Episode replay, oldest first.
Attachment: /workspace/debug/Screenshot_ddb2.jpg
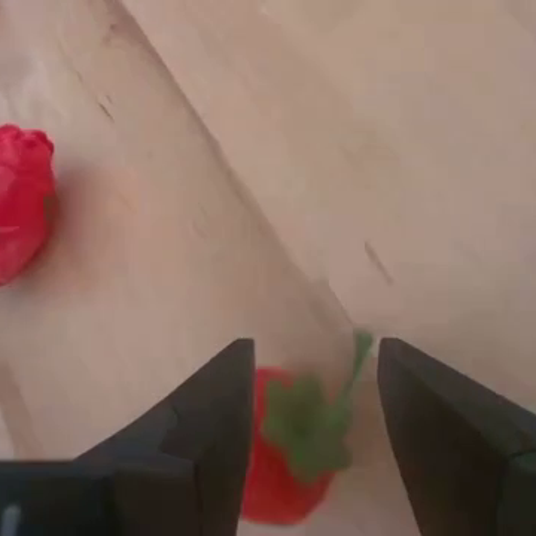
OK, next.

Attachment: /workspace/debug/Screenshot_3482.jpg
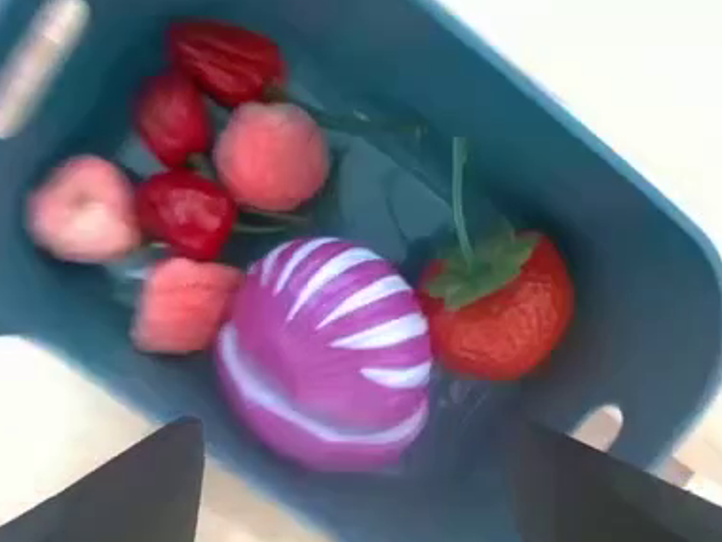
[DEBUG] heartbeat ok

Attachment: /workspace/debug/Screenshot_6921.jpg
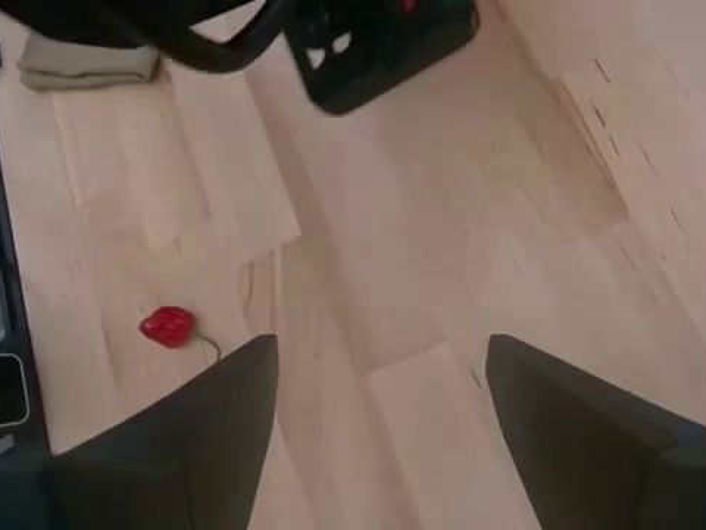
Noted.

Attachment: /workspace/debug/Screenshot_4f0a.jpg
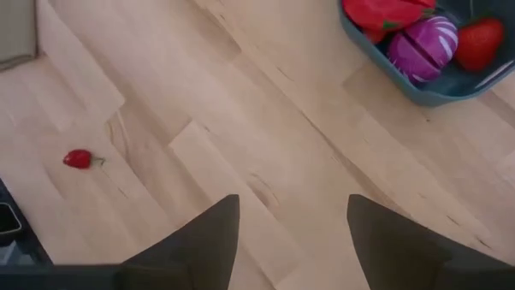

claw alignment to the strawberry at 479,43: Right 15.9cm, up 6.3cm.
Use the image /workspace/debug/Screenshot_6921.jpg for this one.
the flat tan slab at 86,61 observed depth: 31.4cm.
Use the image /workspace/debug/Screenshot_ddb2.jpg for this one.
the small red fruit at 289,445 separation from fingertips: 4.0cm.
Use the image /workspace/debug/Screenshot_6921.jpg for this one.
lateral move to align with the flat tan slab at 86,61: Left 18.3cm.
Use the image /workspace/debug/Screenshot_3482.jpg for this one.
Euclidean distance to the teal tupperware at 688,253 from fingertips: 7.2cm.
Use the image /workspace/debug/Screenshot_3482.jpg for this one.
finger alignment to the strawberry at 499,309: Right 3.4cm, up 1.1cm.
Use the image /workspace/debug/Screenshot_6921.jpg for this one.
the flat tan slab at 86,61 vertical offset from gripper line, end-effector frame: Up 7.4cm.
